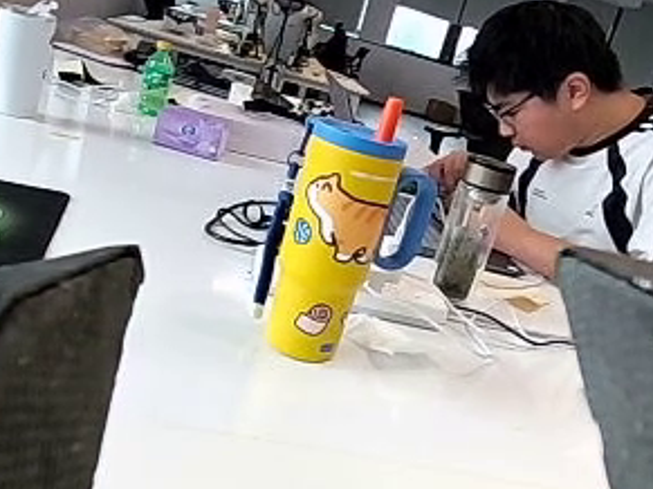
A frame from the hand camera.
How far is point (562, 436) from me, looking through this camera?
Point (562, 436) sits about 59.1 cm away.
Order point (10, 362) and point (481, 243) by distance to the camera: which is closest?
Should be point (10, 362).
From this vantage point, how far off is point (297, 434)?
48.5 cm, roughly.
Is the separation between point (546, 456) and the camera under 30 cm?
no
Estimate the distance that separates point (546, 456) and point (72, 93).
~116.2 cm
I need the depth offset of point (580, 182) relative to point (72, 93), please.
Looks like -23.2 cm.
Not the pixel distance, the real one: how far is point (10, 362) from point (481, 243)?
roughly 77.7 cm
